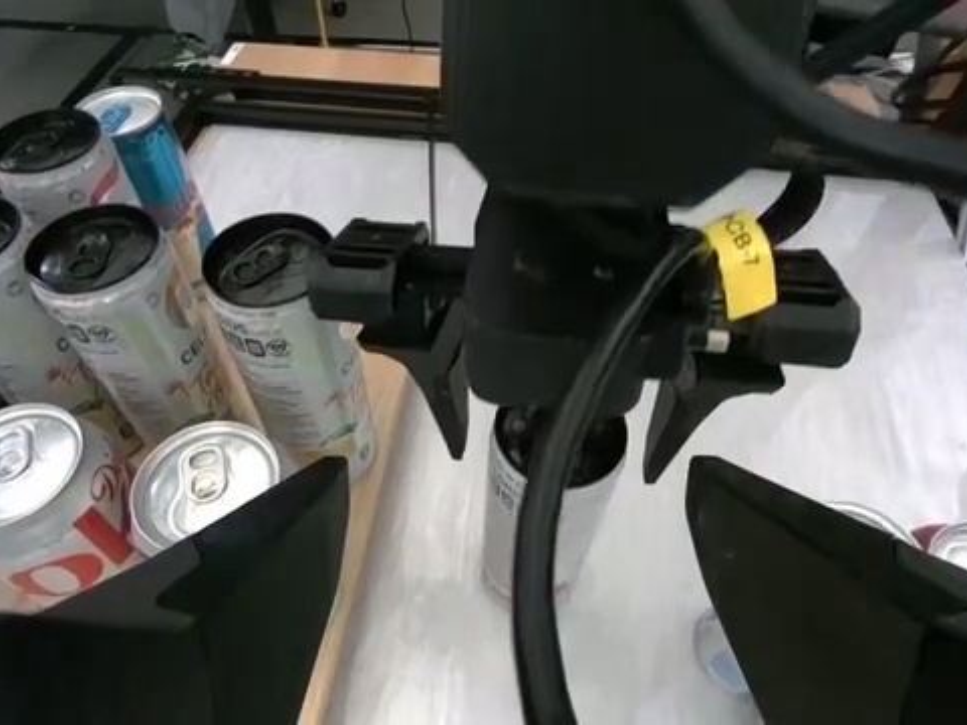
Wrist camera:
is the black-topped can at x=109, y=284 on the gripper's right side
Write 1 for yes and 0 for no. 0
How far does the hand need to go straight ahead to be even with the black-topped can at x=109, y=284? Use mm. approx. 156 mm
